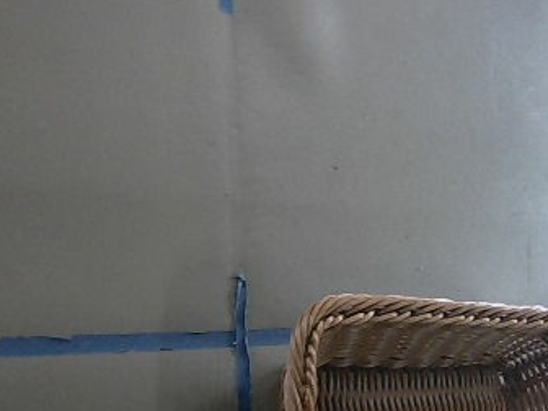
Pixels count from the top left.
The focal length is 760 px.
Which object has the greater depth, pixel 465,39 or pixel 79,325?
pixel 465,39

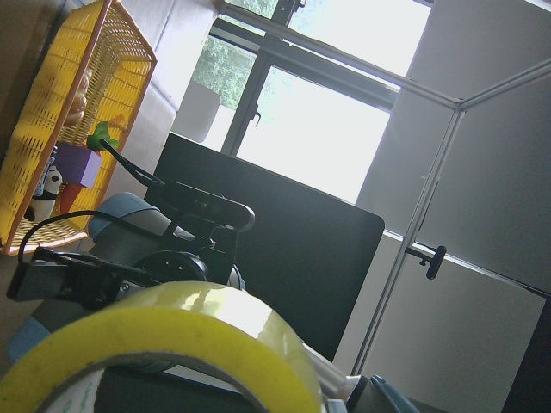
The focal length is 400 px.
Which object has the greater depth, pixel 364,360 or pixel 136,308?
pixel 364,360

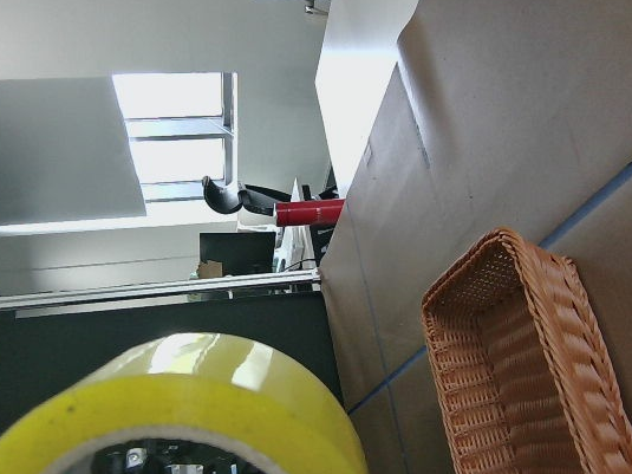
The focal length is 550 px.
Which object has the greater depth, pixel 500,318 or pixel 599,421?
pixel 500,318

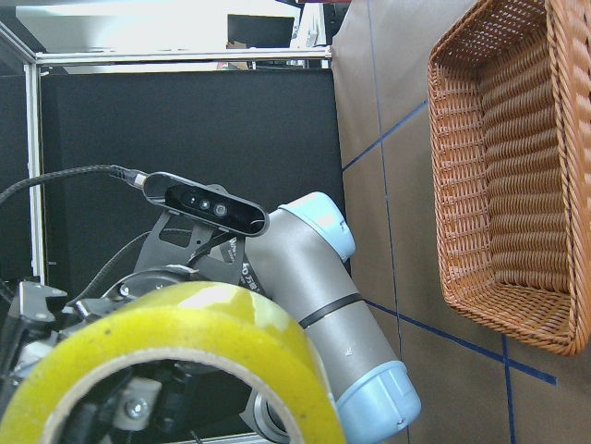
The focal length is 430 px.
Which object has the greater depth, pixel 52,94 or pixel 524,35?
pixel 52,94

